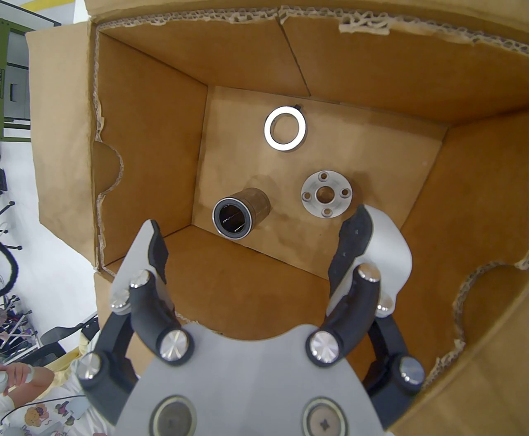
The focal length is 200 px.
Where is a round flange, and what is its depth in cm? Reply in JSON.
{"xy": [325, 191], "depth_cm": 23.3}
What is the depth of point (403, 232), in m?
0.21
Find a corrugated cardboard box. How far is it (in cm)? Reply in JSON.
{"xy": [151, 103], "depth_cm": 20.5}
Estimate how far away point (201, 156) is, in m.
0.30
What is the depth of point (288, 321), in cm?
20.1
